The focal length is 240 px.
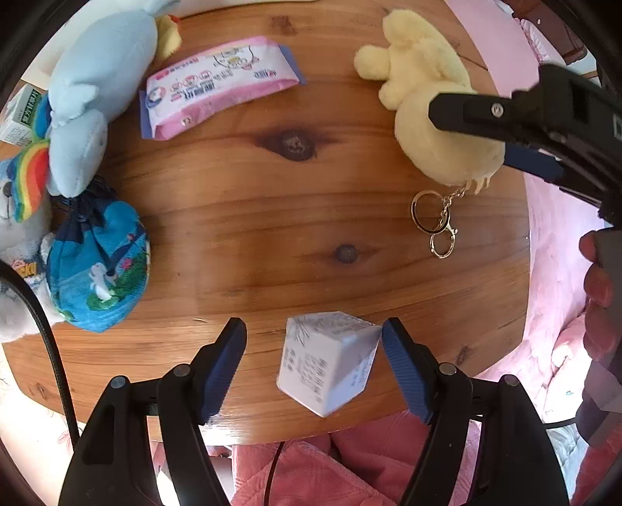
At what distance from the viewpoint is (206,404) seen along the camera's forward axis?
0.207ft

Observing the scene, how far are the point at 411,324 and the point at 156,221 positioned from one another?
16.5 centimetres

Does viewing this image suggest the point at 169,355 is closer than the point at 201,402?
No

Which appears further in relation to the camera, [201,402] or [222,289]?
[222,289]

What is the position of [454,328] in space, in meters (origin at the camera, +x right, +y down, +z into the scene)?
(0.103, 0.049, 0.145)

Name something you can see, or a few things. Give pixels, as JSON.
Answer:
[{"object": "blue drawstring pouch", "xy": [99, 269]}, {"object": "small white box", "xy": [329, 364]}, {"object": "round wooden worktop", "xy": [272, 202]}, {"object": "white bear plush", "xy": [16, 249]}, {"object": "pink wipes packet", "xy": [220, 88]}, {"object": "light blue plush", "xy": [97, 90]}]

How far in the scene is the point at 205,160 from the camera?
0.111 metres

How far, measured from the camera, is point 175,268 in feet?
0.382

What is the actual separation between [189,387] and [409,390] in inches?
3.13

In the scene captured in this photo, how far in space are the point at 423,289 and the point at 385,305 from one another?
0.027 meters

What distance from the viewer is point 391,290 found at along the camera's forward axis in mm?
134

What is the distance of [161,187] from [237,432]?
0.171m

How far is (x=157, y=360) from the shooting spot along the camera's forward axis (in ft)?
0.394

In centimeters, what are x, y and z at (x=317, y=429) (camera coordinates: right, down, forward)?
(0.4, 12.4, 14.4)

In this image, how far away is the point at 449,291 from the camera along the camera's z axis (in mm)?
139

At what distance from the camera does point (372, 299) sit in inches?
5.27

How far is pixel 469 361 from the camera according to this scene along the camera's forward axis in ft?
0.499

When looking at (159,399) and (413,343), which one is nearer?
(159,399)
